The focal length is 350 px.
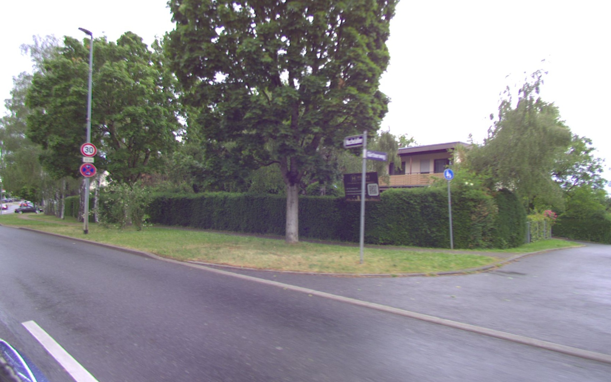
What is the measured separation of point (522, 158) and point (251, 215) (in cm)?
1358

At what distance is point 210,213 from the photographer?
22402 mm

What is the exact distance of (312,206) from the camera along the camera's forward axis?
16959mm

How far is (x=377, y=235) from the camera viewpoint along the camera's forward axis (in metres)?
14.6

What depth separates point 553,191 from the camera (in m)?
14.4

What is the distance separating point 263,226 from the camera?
752 inches

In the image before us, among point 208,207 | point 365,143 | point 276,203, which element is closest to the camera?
point 365,143

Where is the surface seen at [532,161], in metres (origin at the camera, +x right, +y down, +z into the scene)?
(10.40, -1.30, 16.16)

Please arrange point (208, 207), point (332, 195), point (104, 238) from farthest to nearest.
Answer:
point (208, 207), point (332, 195), point (104, 238)

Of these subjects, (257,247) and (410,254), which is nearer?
(410,254)

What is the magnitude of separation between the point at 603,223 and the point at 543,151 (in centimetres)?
2450

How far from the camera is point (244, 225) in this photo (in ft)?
66.4

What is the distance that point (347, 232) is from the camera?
15.5 m

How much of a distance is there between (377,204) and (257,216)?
7.47 metres

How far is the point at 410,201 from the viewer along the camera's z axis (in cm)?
1463

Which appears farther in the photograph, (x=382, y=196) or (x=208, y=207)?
(x=208, y=207)

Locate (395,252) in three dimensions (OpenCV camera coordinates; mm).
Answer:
(2974, 1969, 11565)

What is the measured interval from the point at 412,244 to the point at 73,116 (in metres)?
19.6

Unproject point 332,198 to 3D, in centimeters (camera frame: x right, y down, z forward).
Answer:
(128, 33, 1660)

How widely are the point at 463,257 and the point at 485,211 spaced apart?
20.4 feet

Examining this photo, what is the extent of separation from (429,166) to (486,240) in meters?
13.1

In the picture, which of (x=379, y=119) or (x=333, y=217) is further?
(x=333, y=217)

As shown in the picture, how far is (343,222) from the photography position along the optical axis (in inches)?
618
